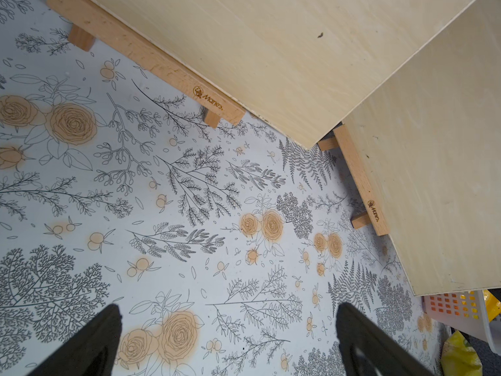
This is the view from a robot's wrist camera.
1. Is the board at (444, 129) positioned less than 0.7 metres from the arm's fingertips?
yes
